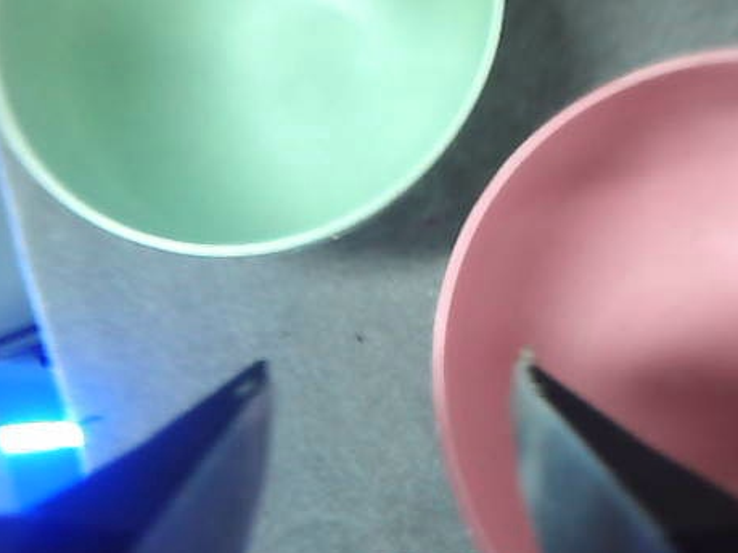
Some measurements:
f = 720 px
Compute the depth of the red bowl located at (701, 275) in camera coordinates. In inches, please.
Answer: 9.0 inches.
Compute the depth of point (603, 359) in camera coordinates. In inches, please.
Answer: 9.1 inches.
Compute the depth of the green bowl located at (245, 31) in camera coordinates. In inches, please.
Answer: 10.4 inches.
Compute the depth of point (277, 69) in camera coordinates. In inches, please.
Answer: 10.3 inches.
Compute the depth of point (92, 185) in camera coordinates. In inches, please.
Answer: 8.2 inches.
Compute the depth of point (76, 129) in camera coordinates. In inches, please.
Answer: 8.6 inches.
